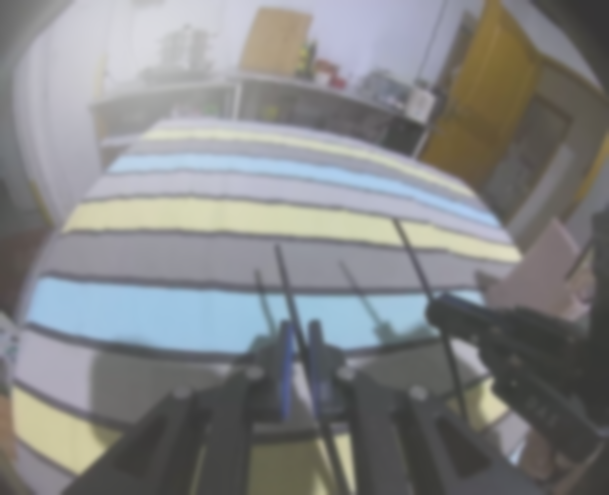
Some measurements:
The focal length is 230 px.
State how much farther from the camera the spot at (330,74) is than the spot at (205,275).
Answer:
83.4cm
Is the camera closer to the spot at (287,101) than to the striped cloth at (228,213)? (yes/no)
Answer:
no
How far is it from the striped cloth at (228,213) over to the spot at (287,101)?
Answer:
127.1cm
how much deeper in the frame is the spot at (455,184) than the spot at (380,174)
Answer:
12.4cm
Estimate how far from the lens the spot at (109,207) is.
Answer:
17.5cm
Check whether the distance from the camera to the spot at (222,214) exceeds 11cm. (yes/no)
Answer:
yes
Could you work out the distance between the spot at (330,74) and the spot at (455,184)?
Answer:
106.3cm
